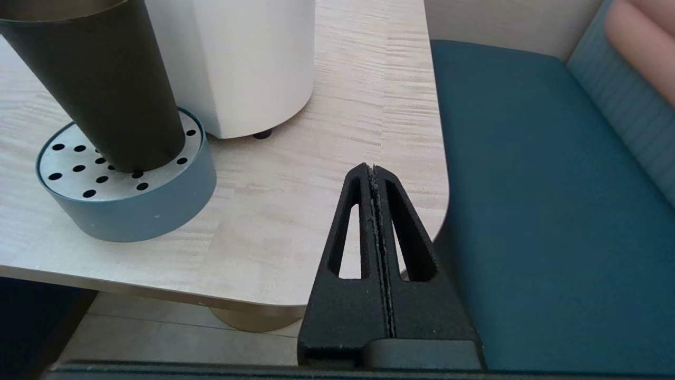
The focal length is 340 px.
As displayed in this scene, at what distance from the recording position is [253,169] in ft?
1.076

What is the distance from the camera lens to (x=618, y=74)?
3.019 feet

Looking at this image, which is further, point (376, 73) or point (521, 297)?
point (521, 297)

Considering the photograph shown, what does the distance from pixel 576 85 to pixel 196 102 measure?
3.690ft

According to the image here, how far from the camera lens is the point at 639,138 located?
832 mm

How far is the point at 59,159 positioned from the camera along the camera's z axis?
0.258 m

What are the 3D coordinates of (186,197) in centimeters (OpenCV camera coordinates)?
(-11.9, 0.5, 27.0)

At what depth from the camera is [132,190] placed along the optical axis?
0.240 m

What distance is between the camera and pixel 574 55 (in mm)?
1120

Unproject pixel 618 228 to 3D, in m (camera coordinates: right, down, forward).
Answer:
(0.554, 0.073, 0.666)

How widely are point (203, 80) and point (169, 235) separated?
0.429 feet

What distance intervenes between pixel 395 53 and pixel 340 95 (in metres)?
0.147

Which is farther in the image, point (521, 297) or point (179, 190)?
point (521, 297)

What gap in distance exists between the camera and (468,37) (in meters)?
1.227

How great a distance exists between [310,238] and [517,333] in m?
0.425

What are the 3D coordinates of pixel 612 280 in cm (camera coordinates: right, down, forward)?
(47.9, 15.6, 58.8)

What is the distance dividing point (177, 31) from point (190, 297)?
198mm

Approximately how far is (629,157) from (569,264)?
0.406 meters

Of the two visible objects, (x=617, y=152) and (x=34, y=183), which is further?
(x=617, y=152)

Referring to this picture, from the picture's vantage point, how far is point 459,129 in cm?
85.3

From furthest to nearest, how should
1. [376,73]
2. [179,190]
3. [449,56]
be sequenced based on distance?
[449,56], [376,73], [179,190]

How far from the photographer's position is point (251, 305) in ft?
0.799

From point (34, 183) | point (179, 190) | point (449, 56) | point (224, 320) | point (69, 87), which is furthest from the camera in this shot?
point (449, 56)
